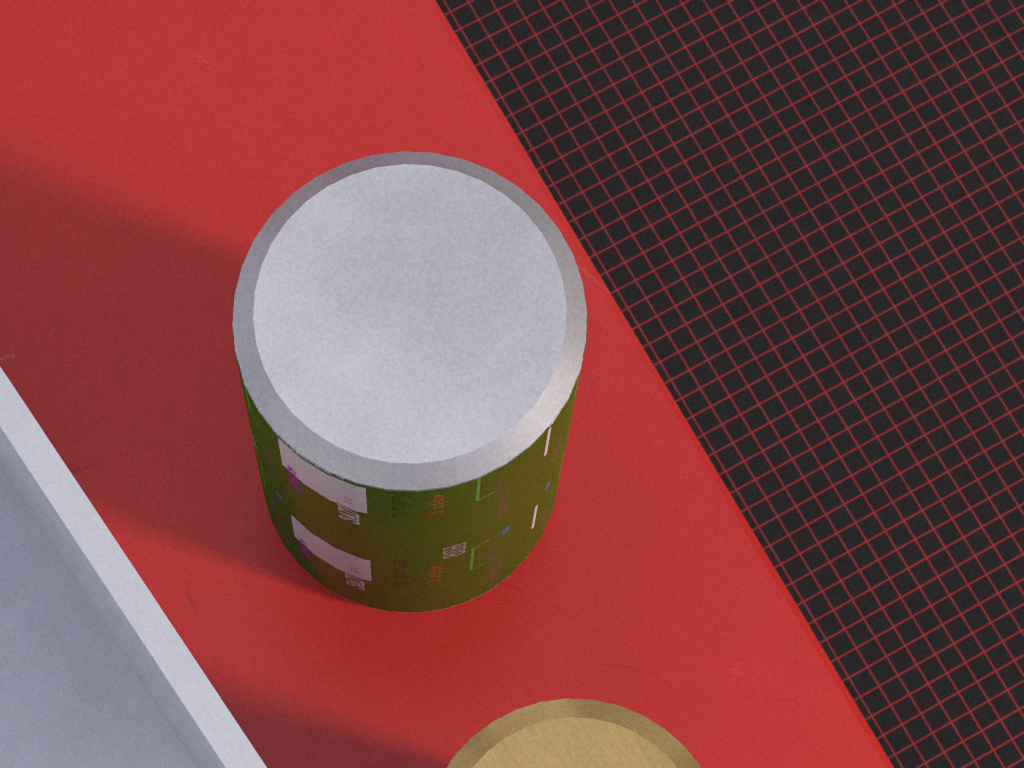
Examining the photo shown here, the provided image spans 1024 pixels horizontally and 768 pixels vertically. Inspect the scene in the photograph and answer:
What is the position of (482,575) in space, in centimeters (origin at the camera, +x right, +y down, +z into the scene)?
(-0.6, 4.1, 63.3)

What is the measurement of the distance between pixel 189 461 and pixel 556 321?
144mm

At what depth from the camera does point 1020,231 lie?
64.44 inches

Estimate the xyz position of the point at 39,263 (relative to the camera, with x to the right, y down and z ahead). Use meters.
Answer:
(-0.108, -0.027, 0.676)

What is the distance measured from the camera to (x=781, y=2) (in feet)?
5.477

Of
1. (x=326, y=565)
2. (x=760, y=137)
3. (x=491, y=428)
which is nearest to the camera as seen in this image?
(x=491, y=428)

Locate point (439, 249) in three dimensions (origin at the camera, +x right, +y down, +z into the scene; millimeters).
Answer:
(-13, -25, 551)

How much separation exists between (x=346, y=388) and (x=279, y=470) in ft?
0.130

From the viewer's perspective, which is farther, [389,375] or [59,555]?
[59,555]

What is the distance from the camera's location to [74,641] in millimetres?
649

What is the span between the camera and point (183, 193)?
681 millimetres

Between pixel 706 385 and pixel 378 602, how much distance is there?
97.3cm

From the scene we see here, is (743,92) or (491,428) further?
(743,92)

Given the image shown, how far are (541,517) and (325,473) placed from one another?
0.318ft

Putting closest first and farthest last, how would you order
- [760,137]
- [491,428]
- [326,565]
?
[491,428] → [326,565] → [760,137]

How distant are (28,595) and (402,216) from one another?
6.00 inches

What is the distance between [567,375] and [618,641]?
124 mm

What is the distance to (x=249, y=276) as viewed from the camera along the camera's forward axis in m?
0.551

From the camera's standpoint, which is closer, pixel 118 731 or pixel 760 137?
pixel 118 731

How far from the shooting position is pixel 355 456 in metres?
0.540

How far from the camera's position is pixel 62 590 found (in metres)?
0.652

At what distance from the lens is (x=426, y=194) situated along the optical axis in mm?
554

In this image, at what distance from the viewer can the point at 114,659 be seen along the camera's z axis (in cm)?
64.9
